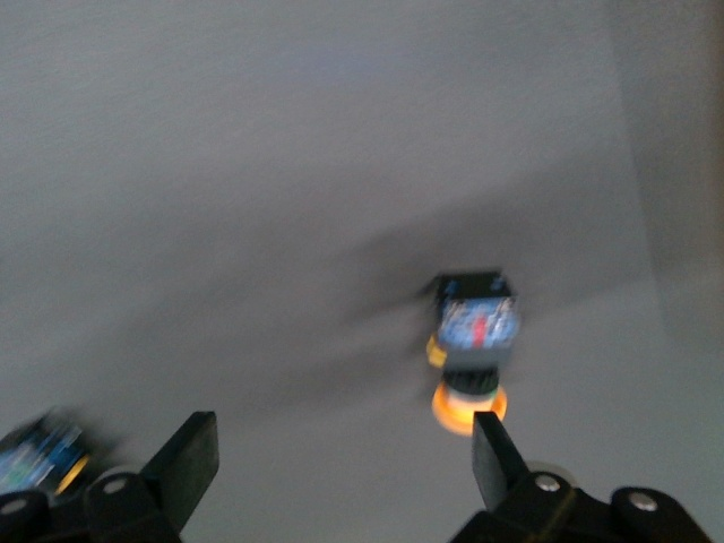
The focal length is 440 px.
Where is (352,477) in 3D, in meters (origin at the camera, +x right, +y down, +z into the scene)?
(-0.009, 0.138, 0.294)

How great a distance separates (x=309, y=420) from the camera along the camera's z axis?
0.265 metres

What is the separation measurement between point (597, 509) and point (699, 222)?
17.3cm

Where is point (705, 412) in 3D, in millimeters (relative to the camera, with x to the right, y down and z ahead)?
(217, 89, 276)

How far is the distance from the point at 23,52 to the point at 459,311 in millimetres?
205

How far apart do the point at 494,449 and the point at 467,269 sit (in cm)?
11.0

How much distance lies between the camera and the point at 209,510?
305mm

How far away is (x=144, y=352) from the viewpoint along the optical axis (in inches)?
9.24

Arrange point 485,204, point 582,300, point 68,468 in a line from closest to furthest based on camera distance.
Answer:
1. point 485,204
2. point 582,300
3. point 68,468

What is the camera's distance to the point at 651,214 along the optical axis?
20.8 cm

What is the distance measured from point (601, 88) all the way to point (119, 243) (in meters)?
0.223

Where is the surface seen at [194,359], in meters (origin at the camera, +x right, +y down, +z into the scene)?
(-0.093, 0.047, 0.238)

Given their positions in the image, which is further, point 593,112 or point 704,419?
point 704,419

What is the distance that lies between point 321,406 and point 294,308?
71mm

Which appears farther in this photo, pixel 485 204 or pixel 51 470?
pixel 51 470

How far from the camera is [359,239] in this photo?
208mm

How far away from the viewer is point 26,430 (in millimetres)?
255

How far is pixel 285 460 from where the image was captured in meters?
0.283

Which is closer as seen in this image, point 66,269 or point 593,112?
point 593,112

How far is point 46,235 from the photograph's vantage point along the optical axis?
0.656 feet

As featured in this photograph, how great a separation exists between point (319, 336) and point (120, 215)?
0.112 metres

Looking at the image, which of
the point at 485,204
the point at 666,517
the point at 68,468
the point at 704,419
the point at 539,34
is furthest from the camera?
the point at 704,419

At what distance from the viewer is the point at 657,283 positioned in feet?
0.745
